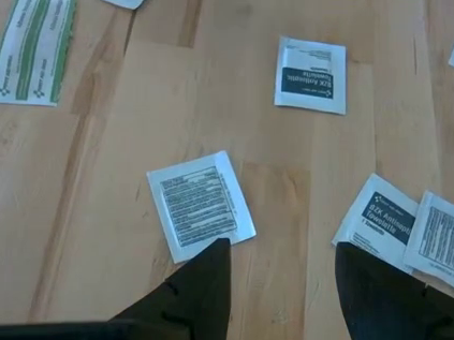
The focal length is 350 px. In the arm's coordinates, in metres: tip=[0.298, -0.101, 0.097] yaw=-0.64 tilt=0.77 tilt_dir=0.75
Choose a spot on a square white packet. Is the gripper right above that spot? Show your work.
Square white packet: at (204, 215)
Spot straight below the gripper: (246, 293)
Offset right in the picture ≈ -0.026 m
Offset up in the picture ≈ 0.043 m
Picture right, in the arm's axes = (cos(yaw), sin(yaw)) = (cos(-0.64), sin(-0.64)) = (0.802, -0.597)
Picture up, in the arm's axes = (-sin(yaw), cos(yaw)) = (0.597, 0.802)
Move = offset right × picture right + offset up × picture up = -0.026 × (0.802, -0.597) + 0.043 × (0.597, 0.802) = (0.005, 0.050) m
Target = tip + move = (0.298, -0.101) + (0.005, 0.050) = (0.303, -0.051) m
Distance to move = √(0.005² + 0.050²) = 0.050 m
Lined up (within 0.02 m)? 0.050 ≥ 0.02, so no
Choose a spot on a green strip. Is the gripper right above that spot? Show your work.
Green strip: at (9, 21)
Spot straight below the gripper: (246, 293)
Offset right in the picture ≈ -0.162 m
Offset up in the picture ≈ 0.169 m
Picture right, in the arm's axes = (cos(yaw), sin(yaw)) = (cos(-0.64), sin(-0.64)) = (0.802, -0.597)
Picture up, in the arm's axes = (-sin(yaw), cos(yaw)) = (0.597, 0.802)
Move = offset right × picture right + offset up × picture up = -0.162 × (0.802, -0.597) + 0.169 × (0.597, 0.802) = (-0.029, 0.232) m
Target = tip + move = (0.298, -0.101) + (-0.029, 0.232) = (0.269, 0.131) m
Distance to move = √((-0.029)² + 0.232²) = 0.234 m
Lined up (within 0.02 m)? 0.234 ≥ 0.02, so no
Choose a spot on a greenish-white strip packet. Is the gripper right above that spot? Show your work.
Greenish-white strip packet: at (34, 42)
Spot straight below the gripper: (246, 293)
Offset right in the picture ≈ -0.142 m
Offset up in the picture ≈ 0.154 m
Picture right, in the arm's axes = (cos(yaw), sin(yaw)) = (cos(-0.64), sin(-0.64)) = (0.802, -0.597)
Picture up, in the arm's axes = (-sin(yaw), cos(yaw)) = (0.597, 0.802)
Move = offset right × picture right + offset up × picture up = -0.142 × (0.802, -0.597) + 0.154 × (0.597, 0.802) = (-0.022, 0.208) m
Target = tip + move = (0.298, -0.101) + (-0.022, 0.208) = (0.276, 0.107) m
Distance to move = √((-0.022)² + 0.208²) = 0.209 m
Lined up (within 0.02 m)? 0.209 ≥ 0.02, so no
